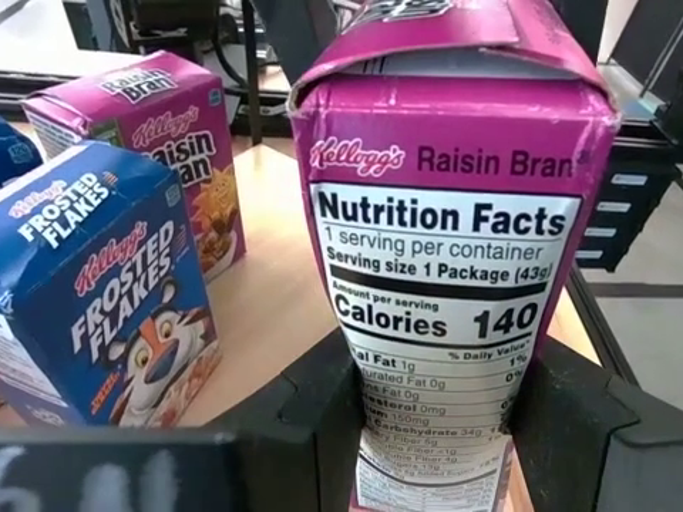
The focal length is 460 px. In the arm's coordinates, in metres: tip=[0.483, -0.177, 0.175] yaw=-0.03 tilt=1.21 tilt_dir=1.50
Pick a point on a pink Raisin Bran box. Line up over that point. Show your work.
Pink Raisin Bran box: pixel (443, 214)
Spot straight below the gripper: (438, 339)
Offset right in the picture: about -0.009 m
Offset up in the picture: about -0.017 m, after correcting for the viewing angle (in raw pixels, the point is above the landing spot)
Picture right, in the arm's axes = (cos(yaw), sin(yaw)) = (cos(-0.03), sin(-0.03)) = (1.000, -0.030)
Picture up, in the arm's axes = (-sin(yaw), cos(yaw)) = (0.030, 1.000)
Move = offset right * picture right + offset up * picture up = -0.009 * (1.000, -0.030) + (-0.017) * (0.030, 1.000) = (-0.010, -0.017) m
New position = tip + move = (0.483, -0.177) + (-0.010, -0.017) = (0.473, -0.194) m
Length of the move = sqrt((-0.010)^2 + (-0.017)^2) = 0.01972 m
Lined up already (within 0.02 m)? 0.01972 < 0.02, so yes
